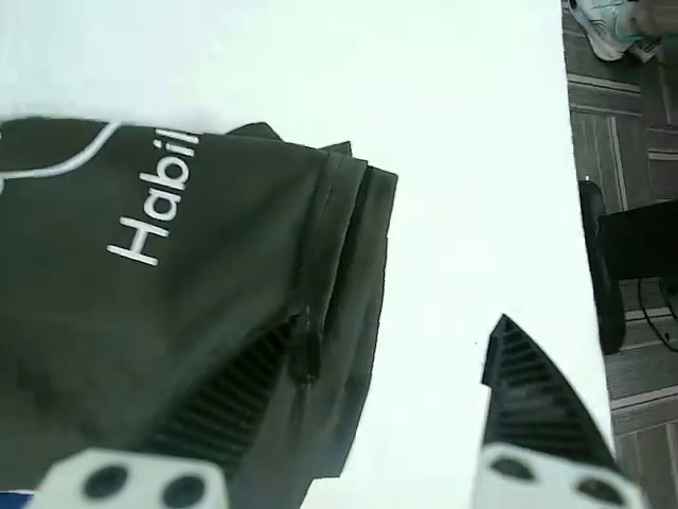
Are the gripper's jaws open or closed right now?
The gripper is open, with its two fingers spread apart.
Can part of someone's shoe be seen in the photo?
Yes, a light-coloured shoe is visible in the top right corner.
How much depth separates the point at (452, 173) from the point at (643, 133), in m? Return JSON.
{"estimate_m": 1.158}
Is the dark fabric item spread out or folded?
Folded
